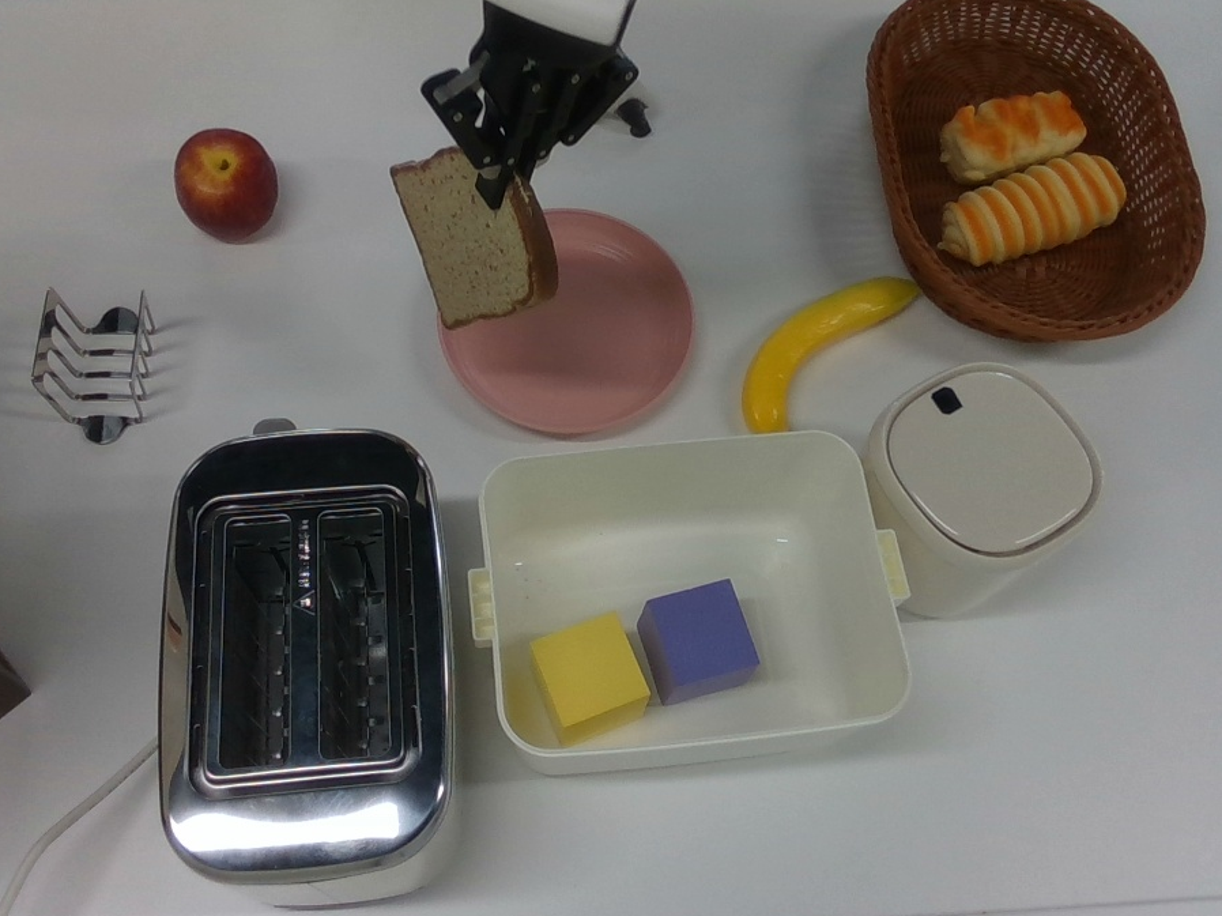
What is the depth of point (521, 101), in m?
0.643
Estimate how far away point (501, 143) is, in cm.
67.7
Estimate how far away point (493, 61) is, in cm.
61.9
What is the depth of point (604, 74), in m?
0.682
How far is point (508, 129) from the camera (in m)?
0.664
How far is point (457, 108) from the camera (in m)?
0.628
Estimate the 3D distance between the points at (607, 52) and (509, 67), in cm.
5.1
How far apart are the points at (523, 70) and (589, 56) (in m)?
0.042
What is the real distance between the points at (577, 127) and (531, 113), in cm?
5.0
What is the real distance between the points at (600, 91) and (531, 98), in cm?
6.1
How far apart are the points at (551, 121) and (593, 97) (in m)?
0.034
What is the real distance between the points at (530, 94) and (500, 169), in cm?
7.0
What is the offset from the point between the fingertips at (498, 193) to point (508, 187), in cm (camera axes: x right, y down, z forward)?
0.6, -0.3, -0.4
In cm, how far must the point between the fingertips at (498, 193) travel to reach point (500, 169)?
3.3
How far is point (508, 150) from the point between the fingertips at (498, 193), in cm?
5.4
